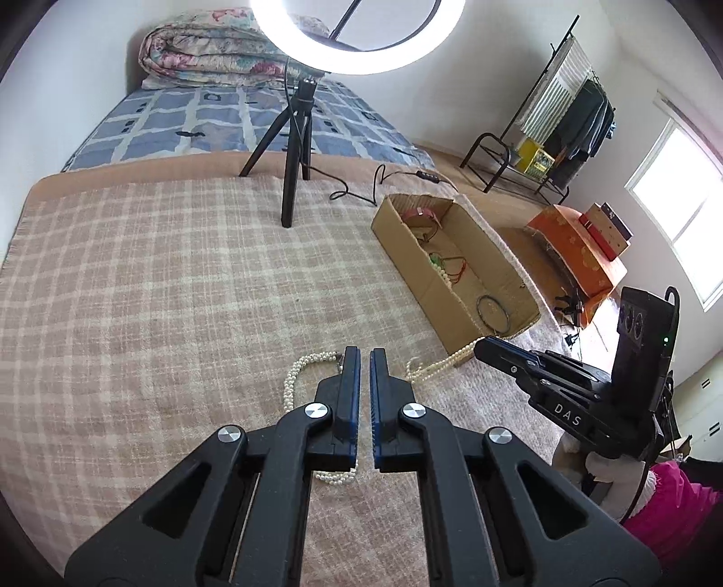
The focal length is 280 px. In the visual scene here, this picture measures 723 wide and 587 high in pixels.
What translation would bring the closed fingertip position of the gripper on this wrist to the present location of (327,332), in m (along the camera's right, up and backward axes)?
(-0.036, -0.015, -0.158)

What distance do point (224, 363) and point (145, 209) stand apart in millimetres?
250

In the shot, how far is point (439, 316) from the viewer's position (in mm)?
329

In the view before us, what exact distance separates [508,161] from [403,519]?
1.995 m

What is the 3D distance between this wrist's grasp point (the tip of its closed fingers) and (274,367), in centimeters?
14.6

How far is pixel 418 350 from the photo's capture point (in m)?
0.315

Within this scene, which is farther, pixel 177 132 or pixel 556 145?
pixel 556 145

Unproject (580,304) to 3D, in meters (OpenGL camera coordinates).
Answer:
(1.119, -0.099, -1.109)

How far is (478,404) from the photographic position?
0.975 ft

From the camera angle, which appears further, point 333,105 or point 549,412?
point 333,105

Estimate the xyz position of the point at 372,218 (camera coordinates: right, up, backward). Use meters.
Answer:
(0.016, 0.109, -0.448)

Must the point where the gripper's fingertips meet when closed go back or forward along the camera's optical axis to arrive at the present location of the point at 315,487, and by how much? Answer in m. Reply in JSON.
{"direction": "forward", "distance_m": 0.058}

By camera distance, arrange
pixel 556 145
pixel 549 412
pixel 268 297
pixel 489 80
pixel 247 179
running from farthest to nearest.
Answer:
pixel 556 145, pixel 489 80, pixel 247 179, pixel 268 297, pixel 549 412

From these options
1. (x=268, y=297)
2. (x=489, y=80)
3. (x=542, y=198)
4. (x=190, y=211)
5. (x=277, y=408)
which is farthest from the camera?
(x=542, y=198)

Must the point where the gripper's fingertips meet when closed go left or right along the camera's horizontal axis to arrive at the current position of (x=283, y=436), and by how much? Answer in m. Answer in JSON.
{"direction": "left", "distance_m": 0.020}

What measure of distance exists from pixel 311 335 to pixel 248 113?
0.665 metres

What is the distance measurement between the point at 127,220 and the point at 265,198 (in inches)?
8.28

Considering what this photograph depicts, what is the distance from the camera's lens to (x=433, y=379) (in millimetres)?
298

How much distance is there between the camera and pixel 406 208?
436 mm

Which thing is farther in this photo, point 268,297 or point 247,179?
point 247,179

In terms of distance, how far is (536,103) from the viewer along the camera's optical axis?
1329 mm

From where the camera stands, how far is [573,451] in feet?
0.455

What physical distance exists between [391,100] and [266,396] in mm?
1821

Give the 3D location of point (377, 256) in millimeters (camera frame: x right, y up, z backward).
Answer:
(21, 41, -393)

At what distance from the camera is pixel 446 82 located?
1.460m

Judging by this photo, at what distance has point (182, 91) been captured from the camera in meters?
0.601

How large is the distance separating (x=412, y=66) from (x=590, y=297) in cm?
177.9
